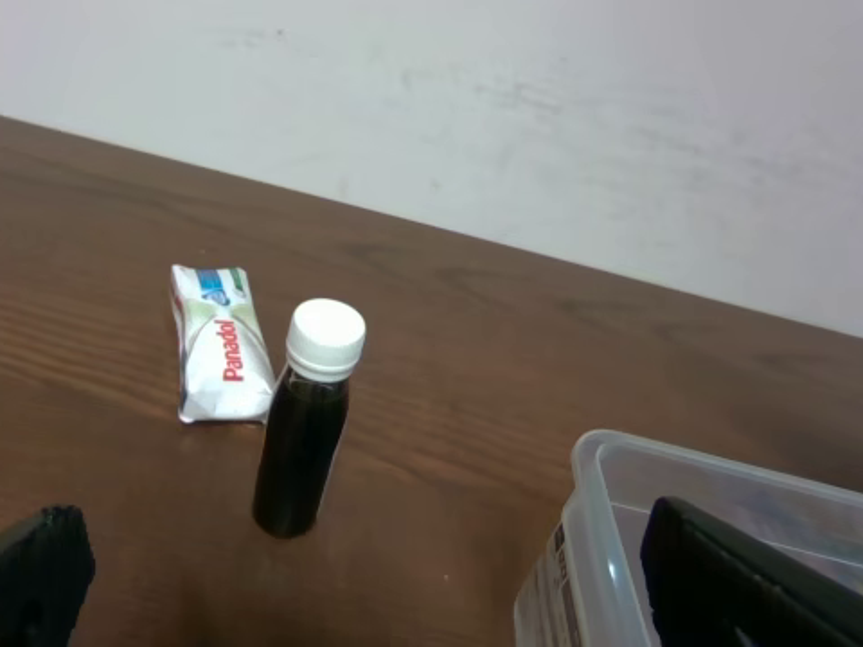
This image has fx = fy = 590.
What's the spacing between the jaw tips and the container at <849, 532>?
Around 25.2 cm, I'd say.
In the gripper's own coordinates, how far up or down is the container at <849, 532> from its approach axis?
Move 10.8 cm down.
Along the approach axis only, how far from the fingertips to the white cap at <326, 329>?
The white cap at <326, 329> is 12.8 cm ahead.
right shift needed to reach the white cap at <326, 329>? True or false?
false
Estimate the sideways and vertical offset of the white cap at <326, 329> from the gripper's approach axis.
You'd move 1.0 cm left and 2.7 cm down.
